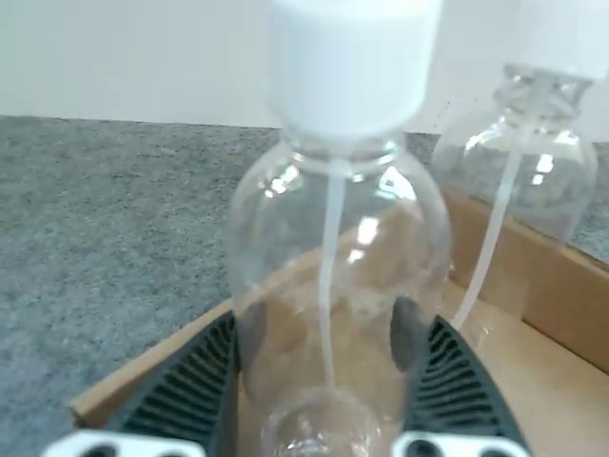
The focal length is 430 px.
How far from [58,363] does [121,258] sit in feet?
0.18

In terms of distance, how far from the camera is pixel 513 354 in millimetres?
171

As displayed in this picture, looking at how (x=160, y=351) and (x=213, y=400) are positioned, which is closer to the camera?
(x=213, y=400)

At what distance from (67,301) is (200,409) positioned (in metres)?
0.13

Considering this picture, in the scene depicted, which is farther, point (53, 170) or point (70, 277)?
point (53, 170)

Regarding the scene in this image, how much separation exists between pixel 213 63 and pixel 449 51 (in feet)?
0.50

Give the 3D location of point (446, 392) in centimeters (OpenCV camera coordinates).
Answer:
(2.8, 3.5, 9.1)

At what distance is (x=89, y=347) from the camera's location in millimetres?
169

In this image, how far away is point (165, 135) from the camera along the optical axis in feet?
0.96

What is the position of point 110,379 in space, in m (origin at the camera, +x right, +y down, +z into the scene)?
(-0.053, 0.039, 0.111)

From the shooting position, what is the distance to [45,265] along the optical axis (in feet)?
0.66

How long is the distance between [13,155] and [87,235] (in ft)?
0.34

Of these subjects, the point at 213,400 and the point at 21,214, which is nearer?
the point at 213,400

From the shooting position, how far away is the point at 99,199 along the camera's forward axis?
0.24 metres

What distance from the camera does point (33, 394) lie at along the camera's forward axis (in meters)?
0.15

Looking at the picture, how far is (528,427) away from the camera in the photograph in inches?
5.86

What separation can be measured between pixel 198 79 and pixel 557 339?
257 millimetres

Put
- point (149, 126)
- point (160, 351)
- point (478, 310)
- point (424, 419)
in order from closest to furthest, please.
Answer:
point (424, 419) < point (160, 351) < point (478, 310) < point (149, 126)

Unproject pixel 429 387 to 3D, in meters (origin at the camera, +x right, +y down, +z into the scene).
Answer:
(0.025, 0.035, 0.094)

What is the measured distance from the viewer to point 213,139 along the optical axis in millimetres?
291

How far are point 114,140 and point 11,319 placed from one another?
14.6 cm

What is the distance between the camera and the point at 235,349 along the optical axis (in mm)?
104

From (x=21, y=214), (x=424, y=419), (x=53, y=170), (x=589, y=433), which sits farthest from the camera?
(x=53, y=170)
